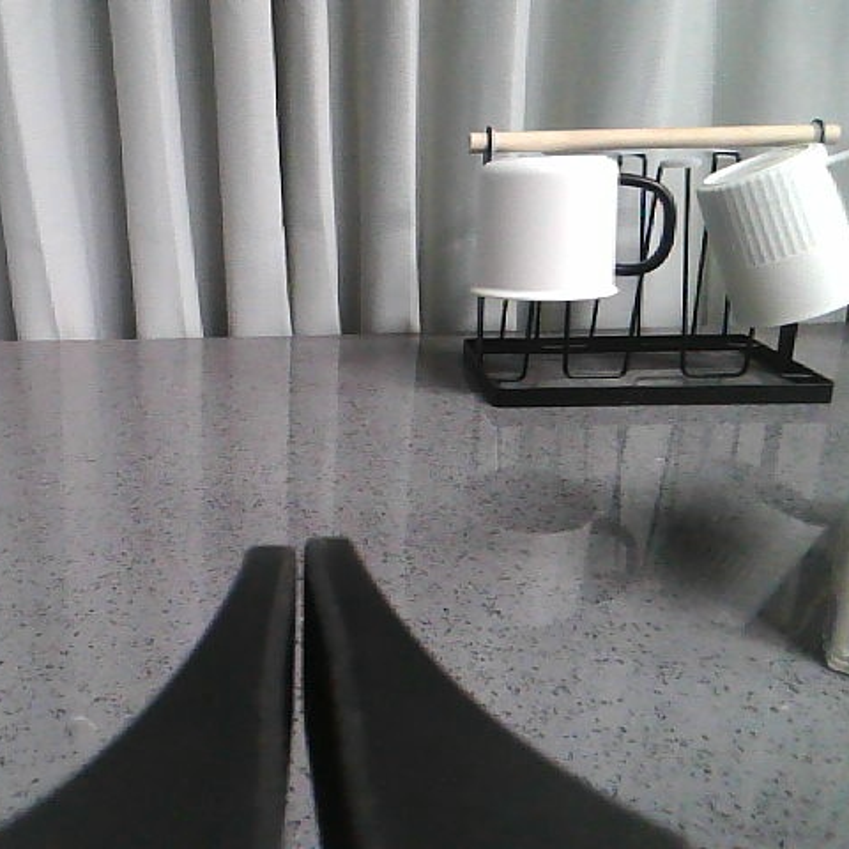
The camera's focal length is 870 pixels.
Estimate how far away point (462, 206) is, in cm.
77.7
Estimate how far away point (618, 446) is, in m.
0.518
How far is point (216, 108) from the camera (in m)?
0.757
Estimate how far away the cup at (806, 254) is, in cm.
53.9
